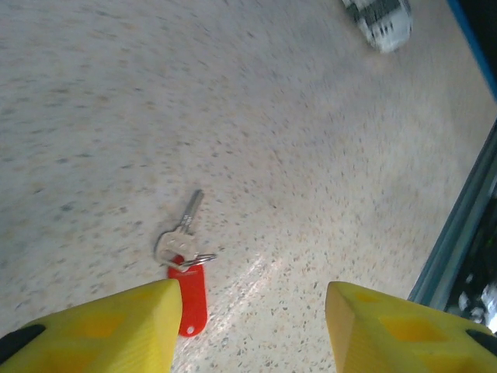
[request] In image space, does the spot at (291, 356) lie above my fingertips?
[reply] no
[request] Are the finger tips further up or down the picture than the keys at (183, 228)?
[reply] down
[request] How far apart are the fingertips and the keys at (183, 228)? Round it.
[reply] around 11 centimeters
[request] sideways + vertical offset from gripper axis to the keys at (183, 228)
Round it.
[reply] 4 centimeters left, 4 centimeters down
